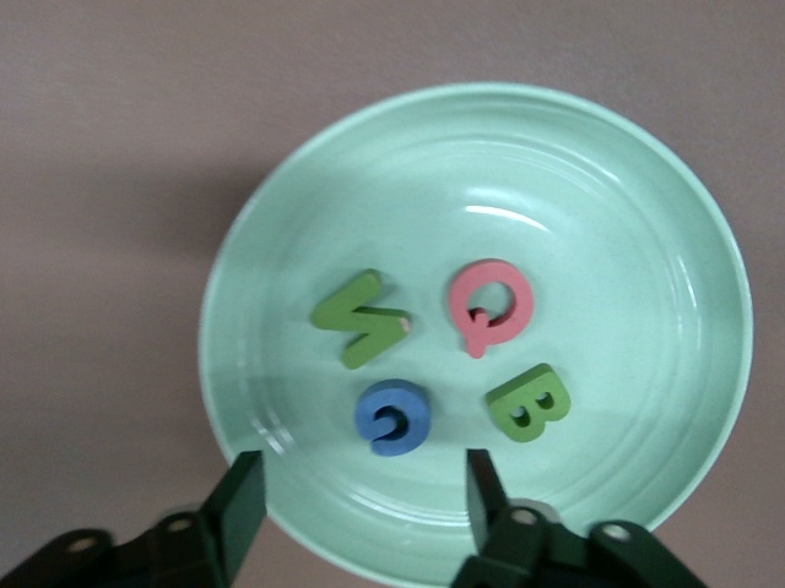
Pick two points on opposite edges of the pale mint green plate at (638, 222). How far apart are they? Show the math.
True size ≈ 19.4 cm
Edges: (205, 401), (740, 253)
Size in pixels = sqrt((740 - 205)^2 + (401 - 253)^2) = 555 px
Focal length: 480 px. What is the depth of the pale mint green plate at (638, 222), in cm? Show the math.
Depth = focal length * true size / size in pixels = 480 * 19.4 / 555 = 16.8 cm
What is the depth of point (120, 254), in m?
0.19
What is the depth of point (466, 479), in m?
0.15
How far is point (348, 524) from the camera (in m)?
0.20
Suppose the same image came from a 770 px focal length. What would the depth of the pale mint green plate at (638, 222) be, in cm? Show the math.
Depth = focal length * true size / size in pixels = 770 * 19.4 / 555 = 26.9 cm
